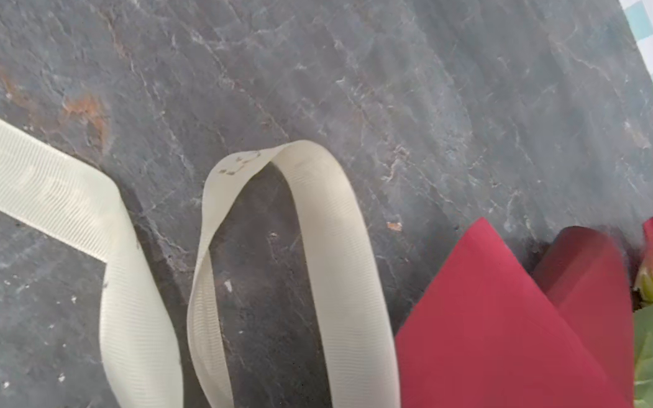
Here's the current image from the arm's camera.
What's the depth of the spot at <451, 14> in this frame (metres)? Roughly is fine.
0.27 metres
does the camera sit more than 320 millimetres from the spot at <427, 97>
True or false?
False
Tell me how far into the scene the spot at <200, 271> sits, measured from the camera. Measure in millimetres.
144 millimetres
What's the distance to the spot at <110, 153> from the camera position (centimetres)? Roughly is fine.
13 centimetres
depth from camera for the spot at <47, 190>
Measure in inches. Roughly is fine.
5 inches
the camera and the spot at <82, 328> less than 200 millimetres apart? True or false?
True
